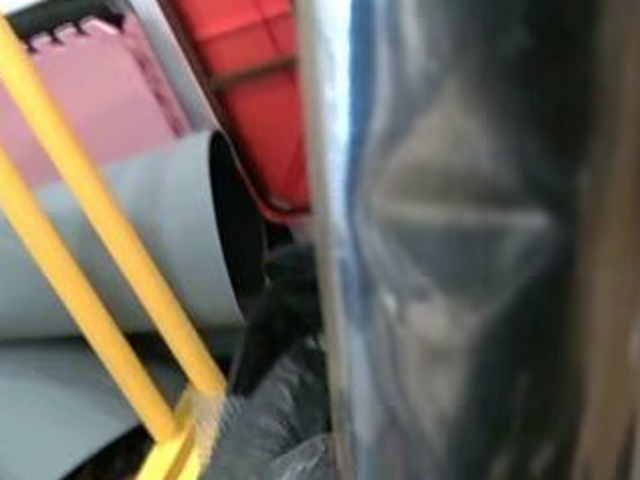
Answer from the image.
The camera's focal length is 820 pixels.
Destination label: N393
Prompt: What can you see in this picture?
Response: A blurry, shiny surface fills the right side, with yellow bars, grey rolled material, black plastic, a red object and a pink panel on the left.

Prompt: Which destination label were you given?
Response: N393

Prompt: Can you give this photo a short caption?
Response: Cluttered items beside a shiny surface

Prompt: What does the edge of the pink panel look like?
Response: Notched, like a puzzle piece

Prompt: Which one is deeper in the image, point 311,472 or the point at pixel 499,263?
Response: point 311,472

